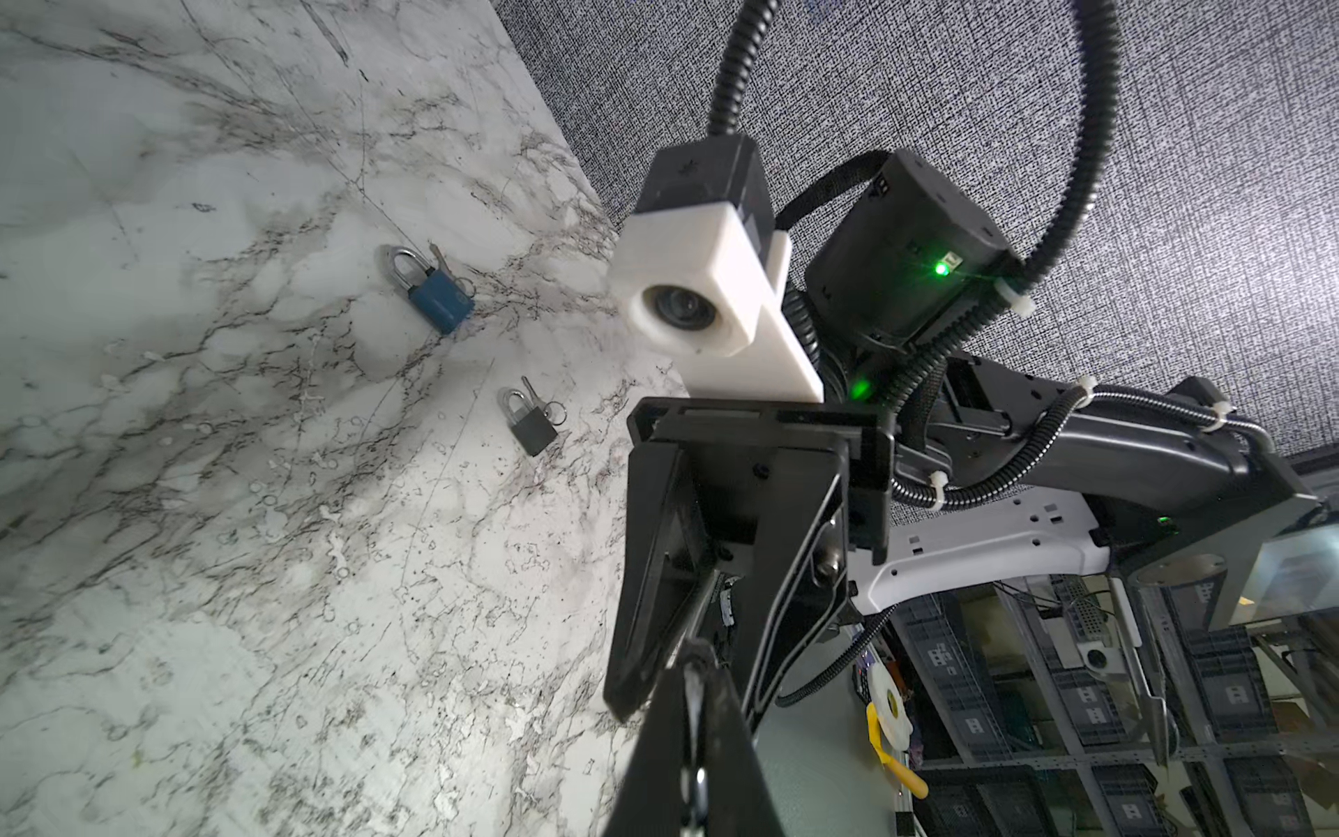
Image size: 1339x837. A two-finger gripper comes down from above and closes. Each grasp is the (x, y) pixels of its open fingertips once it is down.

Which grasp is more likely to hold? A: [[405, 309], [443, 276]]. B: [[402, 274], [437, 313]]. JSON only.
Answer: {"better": "A", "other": "too_narrow"}

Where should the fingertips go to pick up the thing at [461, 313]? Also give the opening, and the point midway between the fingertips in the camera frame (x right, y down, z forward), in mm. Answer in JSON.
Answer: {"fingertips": [[398, 326], [462, 277]], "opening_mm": 81, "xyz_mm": [-191, -90, 347]}

